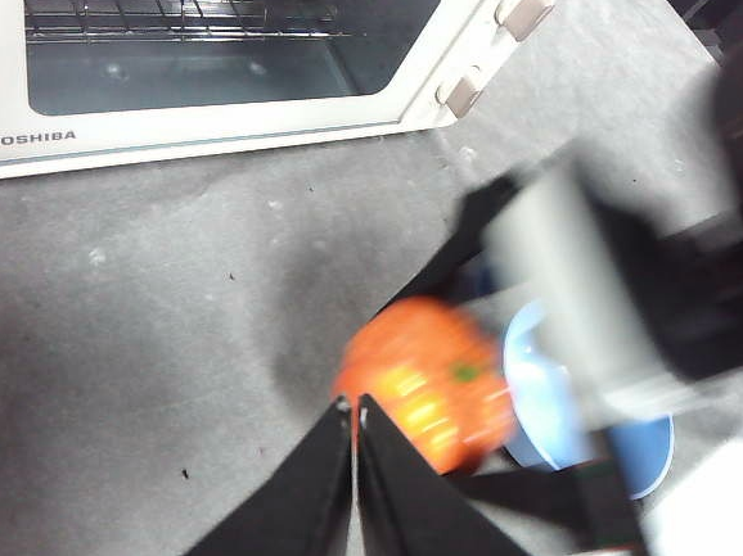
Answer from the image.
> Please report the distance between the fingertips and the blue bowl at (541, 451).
10.1 in
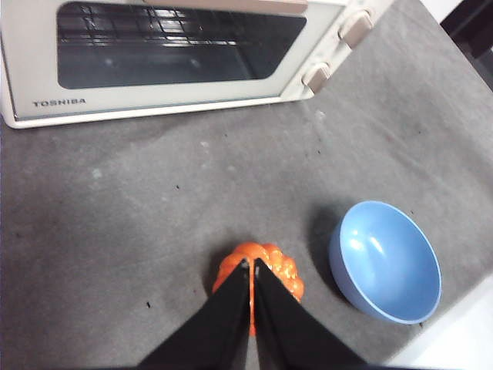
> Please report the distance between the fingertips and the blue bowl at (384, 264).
14.4 in
